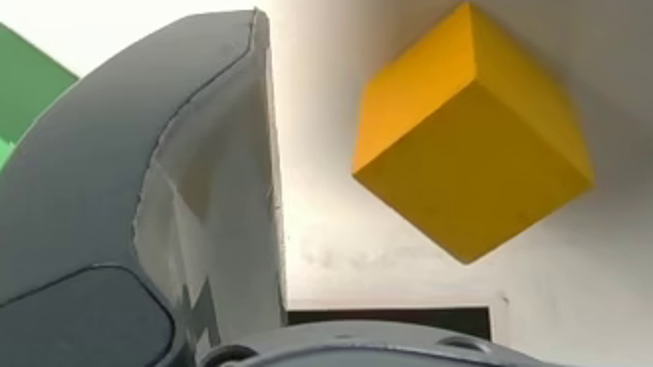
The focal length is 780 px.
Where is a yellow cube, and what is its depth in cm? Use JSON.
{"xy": [469, 137], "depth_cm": 17.6}
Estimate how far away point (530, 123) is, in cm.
17.2
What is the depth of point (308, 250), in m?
0.258
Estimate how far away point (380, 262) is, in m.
0.255
